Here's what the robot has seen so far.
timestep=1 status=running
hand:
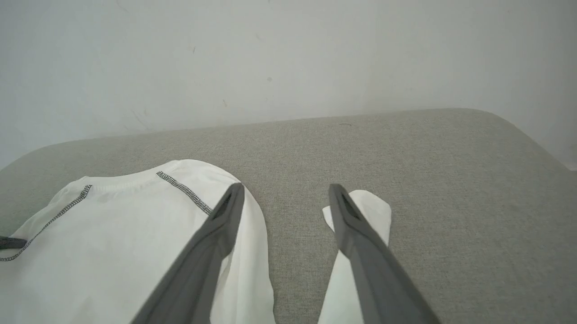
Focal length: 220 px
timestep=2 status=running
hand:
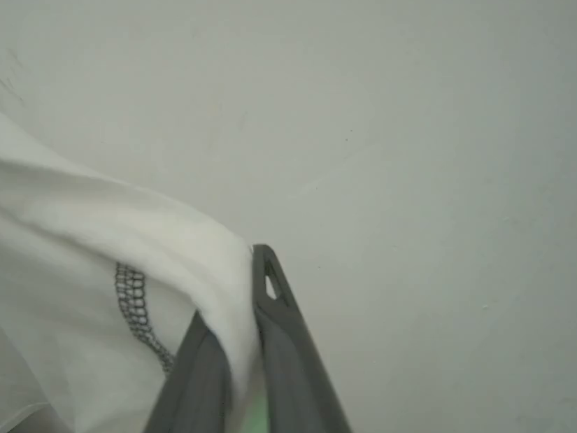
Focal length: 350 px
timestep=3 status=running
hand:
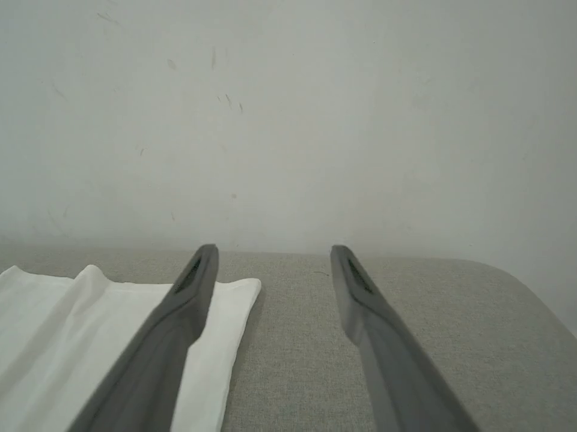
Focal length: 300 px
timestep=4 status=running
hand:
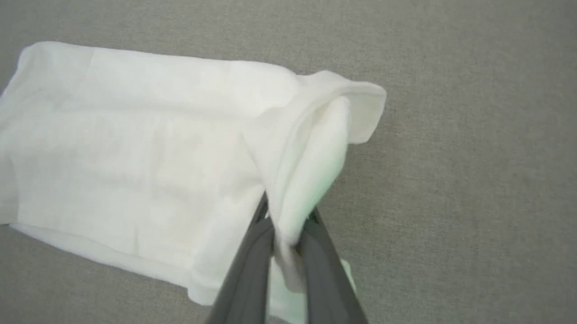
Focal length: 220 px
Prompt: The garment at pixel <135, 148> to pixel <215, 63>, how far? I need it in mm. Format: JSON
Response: {"result_mm": 102}

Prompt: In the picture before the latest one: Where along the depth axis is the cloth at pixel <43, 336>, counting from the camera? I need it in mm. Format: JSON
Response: {"result_mm": 285}

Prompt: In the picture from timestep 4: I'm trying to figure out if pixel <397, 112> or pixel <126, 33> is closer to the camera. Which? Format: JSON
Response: {"result": "pixel <397, 112>"}

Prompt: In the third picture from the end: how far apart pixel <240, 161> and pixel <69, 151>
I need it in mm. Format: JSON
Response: {"result_mm": 142}

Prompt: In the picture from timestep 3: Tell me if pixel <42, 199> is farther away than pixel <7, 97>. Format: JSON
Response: {"result": true}

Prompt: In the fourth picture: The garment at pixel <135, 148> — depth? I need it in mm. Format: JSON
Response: {"result_mm": 181}

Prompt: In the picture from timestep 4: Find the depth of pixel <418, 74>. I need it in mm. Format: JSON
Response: {"result_mm": 196}

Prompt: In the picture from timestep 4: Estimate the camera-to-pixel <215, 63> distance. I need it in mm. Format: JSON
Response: {"result_mm": 203}

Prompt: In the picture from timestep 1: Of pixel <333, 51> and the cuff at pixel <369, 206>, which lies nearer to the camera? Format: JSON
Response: {"result": "cuff at pixel <369, 206>"}

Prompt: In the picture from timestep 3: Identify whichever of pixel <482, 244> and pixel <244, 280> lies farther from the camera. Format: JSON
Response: {"result": "pixel <482, 244>"}

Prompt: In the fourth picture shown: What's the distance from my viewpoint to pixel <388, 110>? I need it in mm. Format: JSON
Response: {"result_mm": 186}

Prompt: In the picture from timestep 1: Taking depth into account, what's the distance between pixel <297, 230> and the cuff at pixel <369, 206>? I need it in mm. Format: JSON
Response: {"result_mm": 79}

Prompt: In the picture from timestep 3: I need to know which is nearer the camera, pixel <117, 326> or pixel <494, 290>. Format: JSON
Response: {"result": "pixel <117, 326>"}

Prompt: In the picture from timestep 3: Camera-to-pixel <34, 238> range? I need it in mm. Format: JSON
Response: {"result_mm": 614}

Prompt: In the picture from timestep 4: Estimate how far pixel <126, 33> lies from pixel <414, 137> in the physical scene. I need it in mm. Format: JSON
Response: {"result_mm": 309}

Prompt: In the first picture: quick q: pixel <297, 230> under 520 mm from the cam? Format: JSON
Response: {"result": true}

